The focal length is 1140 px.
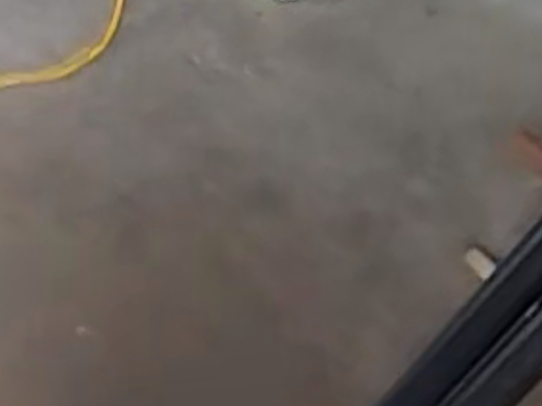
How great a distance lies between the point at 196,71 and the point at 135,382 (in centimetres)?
50.3

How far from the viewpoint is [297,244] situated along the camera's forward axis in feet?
5.69

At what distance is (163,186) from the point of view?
166.6 cm

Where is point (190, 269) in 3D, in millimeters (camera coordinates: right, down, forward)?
(-114, 94, 1619)

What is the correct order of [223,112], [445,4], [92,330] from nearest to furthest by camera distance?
[92,330] → [223,112] → [445,4]

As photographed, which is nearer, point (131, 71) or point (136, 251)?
point (136, 251)

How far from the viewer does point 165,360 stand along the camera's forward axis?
5.276 feet

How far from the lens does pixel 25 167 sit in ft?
5.46

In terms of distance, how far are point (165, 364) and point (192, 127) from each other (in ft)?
1.20

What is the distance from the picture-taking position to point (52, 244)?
5.286 ft

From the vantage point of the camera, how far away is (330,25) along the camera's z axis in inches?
71.01

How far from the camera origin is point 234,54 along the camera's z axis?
1.81 metres

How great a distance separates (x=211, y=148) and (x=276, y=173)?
0.345 ft

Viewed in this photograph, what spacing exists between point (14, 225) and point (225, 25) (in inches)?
18.66

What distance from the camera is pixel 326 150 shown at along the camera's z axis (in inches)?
71.40

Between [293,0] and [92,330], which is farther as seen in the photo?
[293,0]

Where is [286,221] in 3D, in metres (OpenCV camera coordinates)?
(0.022, 0.027, 1.730)

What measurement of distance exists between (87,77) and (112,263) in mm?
317

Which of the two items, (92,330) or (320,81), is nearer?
(92,330)

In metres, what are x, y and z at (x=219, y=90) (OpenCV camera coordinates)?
(-0.080, -0.173, 1.777)

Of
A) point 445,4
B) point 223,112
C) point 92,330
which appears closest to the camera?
point 92,330

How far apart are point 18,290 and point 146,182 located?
0.822ft

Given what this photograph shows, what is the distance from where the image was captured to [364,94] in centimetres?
186.6
